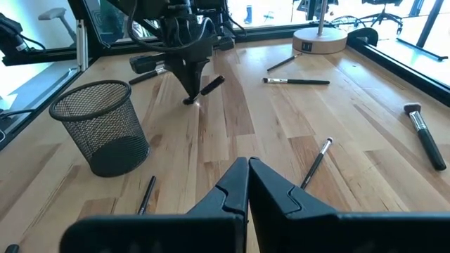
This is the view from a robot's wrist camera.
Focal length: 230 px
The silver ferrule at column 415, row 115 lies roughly 354 millimeters from the fingertips.
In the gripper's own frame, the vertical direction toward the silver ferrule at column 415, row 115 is down.
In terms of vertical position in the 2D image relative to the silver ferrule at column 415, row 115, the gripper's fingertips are further down.
